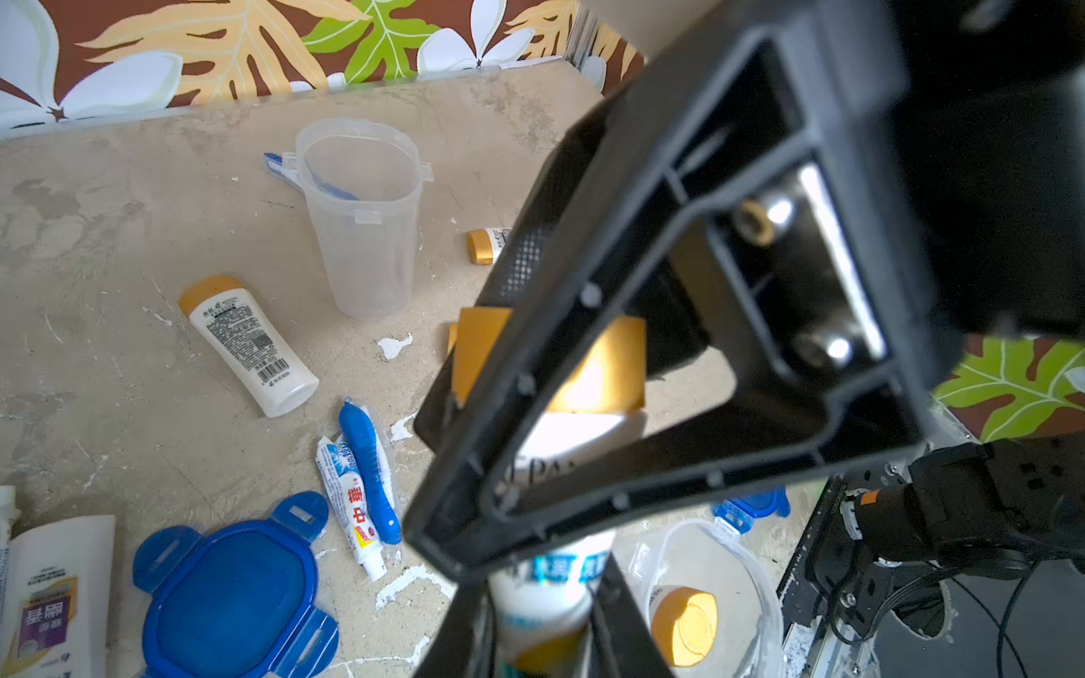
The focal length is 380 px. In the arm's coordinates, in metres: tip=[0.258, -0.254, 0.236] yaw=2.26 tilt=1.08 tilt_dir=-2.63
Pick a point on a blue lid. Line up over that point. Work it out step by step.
Blue lid: pixel (235, 622)
Spot straight below the gripper: (540, 550)
Gap right in the picture ≈ -0.122 m
Gap up in the picture ≈ -0.020 m
Picture right, in the arm's axes = (cos(yaw), sin(yaw)) = (cos(2.26), sin(2.26)) = (-0.636, 0.772)
Picture up, in the arm's axes = (-sin(yaw), cos(yaw)) = (-0.772, -0.636)
Move = gap right × picture right + gap up × picture up = -0.122 × (-0.636, 0.772) + (-0.020) × (-0.772, -0.636) = (0.093, -0.081) m
New position = tip + move = (0.258, -0.254) + (0.093, -0.081) = (0.351, -0.335) m
Length of the move = √(0.093² + (-0.081)²) = 0.123 m
Lined up before moving (within 0.02 m)? 0.123 ≥ 0.02, so no
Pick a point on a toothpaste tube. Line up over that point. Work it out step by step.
Toothpaste tube: pixel (337, 464)
Spot straight below the gripper: (540, 550)
Gap right in the picture ≈ -0.088 m
Gap up in the picture ≈ 0.068 m
Picture right, in the arm's axes = (cos(yaw), sin(yaw)) = (cos(2.26), sin(2.26)) = (-0.636, 0.772)
Picture up, in the arm's axes = (-sin(yaw), cos(yaw)) = (-0.772, -0.636)
Move = gap right × picture right + gap up × picture up = -0.088 × (-0.636, 0.772) + 0.068 × (-0.772, -0.636) = (0.003, -0.111) m
New position = tip + move = (0.258, -0.254) + (0.003, -0.111) = (0.261, -0.365) m
Length of the move = √(0.003² + (-0.111)²) = 0.111 m
Lined up before moving (within 0.02 m)? 0.111 ≥ 0.02, so no
